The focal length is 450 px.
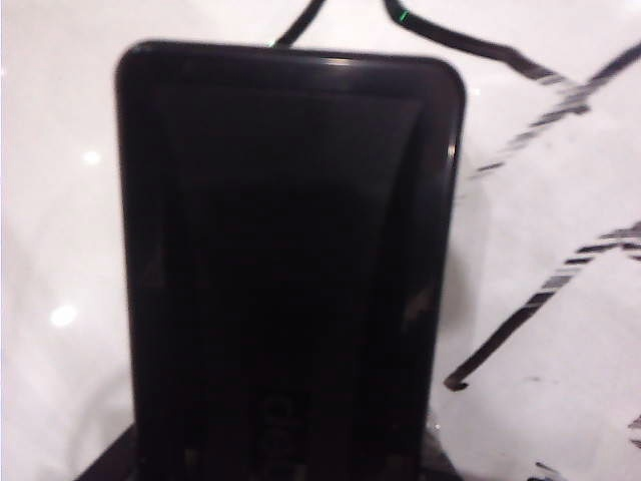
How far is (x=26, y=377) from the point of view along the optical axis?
0.518ft

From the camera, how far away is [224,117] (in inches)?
2.91

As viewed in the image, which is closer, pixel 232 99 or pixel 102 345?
pixel 232 99

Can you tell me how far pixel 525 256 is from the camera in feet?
0.320

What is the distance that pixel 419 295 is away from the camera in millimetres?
79

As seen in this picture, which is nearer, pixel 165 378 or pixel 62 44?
pixel 165 378

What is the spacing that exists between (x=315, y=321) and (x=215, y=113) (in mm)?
39

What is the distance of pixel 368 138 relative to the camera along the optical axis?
2.90 inches

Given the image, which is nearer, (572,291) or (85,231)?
(572,291)

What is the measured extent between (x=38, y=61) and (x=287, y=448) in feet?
0.392

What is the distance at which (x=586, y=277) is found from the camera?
9.5 cm

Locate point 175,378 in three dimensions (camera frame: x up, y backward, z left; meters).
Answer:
(-0.025, -0.083, 0.027)

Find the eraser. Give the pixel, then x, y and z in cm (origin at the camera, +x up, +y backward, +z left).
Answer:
(290, 260), at (-0.4, -7.8, 0.6)

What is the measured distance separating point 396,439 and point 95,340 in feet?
0.334

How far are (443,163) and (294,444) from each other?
5.8 centimetres

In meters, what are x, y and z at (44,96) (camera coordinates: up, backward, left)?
(0.039, -0.126, 0.078)

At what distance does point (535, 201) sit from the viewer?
0.094 metres

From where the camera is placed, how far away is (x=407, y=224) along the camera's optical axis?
0.249 feet
